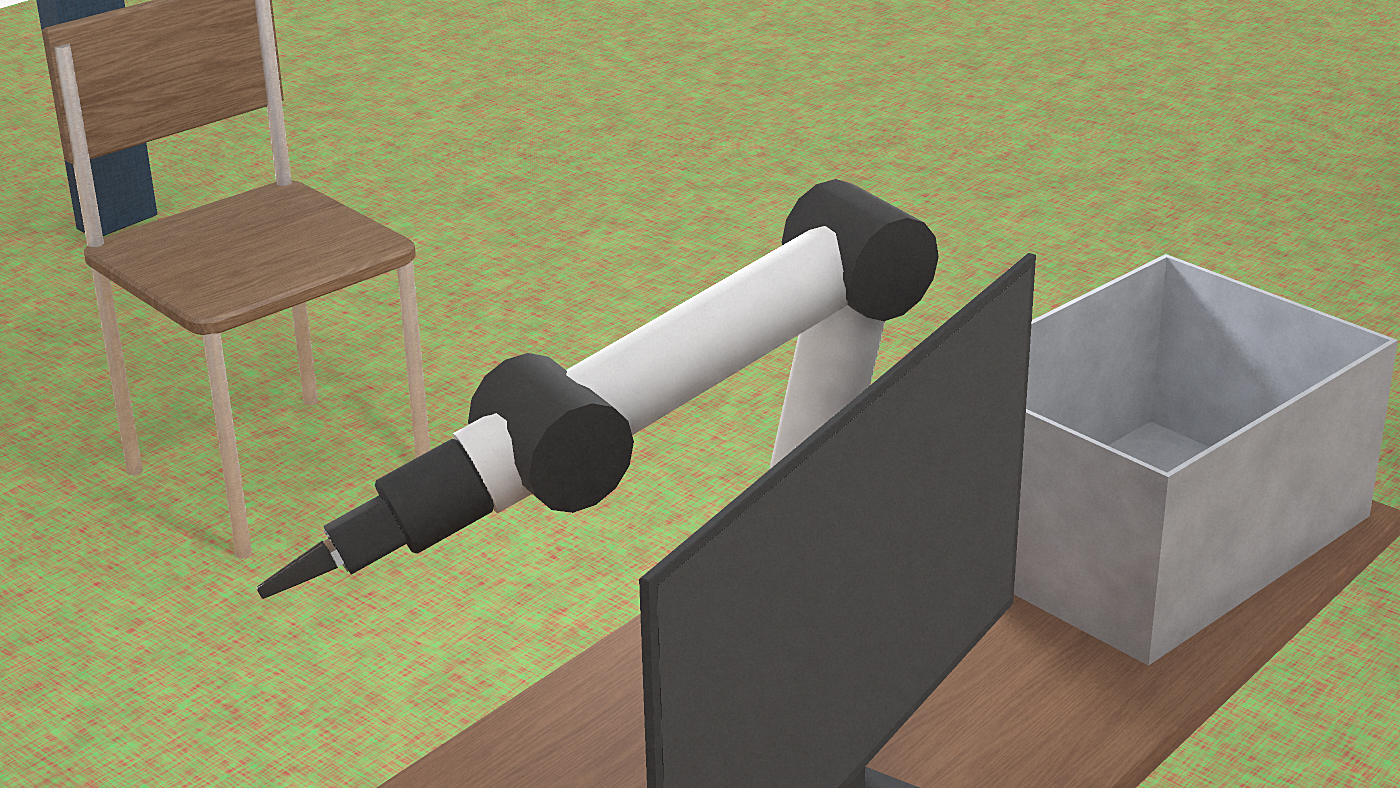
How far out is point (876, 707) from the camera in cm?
180.4

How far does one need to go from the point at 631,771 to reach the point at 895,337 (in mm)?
2400

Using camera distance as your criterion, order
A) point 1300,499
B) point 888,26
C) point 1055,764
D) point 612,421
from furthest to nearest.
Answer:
point 888,26 → point 1300,499 → point 1055,764 → point 612,421

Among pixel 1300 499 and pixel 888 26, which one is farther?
pixel 888 26

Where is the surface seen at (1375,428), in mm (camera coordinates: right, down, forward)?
(727, 37, 2268)

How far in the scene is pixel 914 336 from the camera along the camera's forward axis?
14.055ft

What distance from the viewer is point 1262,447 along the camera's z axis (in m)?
2.106

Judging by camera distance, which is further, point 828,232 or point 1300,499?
point 1300,499

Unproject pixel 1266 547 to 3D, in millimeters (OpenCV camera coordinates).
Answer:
(589, 159, 2190)

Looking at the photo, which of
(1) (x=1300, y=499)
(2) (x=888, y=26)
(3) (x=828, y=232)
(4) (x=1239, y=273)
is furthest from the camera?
(2) (x=888, y=26)

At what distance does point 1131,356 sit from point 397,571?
1551 mm

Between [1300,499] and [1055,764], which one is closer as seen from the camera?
[1055,764]

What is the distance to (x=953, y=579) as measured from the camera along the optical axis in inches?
73.97

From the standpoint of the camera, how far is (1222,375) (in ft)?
7.929

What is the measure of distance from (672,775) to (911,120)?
12.987 ft

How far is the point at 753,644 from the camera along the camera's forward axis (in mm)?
1571

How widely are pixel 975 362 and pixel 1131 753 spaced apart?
446 mm

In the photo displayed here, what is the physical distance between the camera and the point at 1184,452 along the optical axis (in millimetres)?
2458

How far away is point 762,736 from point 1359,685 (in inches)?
74.54

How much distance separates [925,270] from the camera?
73.40 inches

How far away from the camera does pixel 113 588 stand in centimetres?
353.7

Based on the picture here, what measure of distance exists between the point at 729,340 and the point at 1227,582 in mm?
687

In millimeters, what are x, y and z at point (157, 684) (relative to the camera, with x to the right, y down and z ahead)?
(-849, 455, 3300)
